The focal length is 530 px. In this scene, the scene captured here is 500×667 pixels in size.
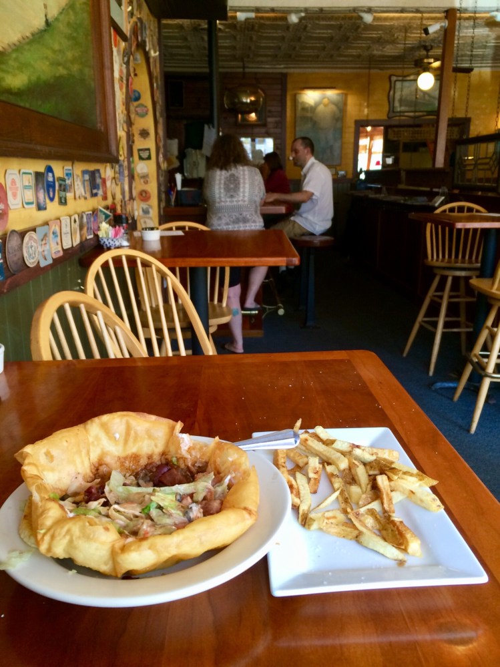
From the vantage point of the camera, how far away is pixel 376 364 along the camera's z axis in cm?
112

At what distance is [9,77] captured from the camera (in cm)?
144

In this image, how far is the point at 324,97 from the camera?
9.30 metres

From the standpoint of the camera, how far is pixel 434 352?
3475 mm

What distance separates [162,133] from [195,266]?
3079mm

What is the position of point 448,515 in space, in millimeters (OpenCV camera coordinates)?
(232, 213, 620)

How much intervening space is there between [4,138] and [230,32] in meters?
6.38

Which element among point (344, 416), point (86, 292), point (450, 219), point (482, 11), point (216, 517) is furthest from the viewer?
point (482, 11)

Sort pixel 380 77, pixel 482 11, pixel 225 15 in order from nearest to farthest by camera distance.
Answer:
pixel 225 15 < pixel 482 11 < pixel 380 77

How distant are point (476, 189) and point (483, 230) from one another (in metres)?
2.47

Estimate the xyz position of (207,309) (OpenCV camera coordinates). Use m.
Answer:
(-0.22, -0.12, 2.68)

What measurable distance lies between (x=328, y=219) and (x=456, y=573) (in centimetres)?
502

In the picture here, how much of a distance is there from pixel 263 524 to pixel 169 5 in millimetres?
4698

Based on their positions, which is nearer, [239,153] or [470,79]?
[239,153]

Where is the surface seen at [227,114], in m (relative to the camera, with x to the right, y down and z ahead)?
(-0.39, -3.80, 9.22)

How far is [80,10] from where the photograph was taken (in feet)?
6.91

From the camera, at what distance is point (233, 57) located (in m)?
8.26

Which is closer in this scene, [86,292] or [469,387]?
[86,292]

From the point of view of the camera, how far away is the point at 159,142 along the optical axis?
471 cm

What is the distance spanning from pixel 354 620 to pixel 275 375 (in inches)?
24.3

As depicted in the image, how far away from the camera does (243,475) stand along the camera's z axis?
570mm

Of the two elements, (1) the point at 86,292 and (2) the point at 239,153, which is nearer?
(1) the point at 86,292

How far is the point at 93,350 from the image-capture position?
152cm
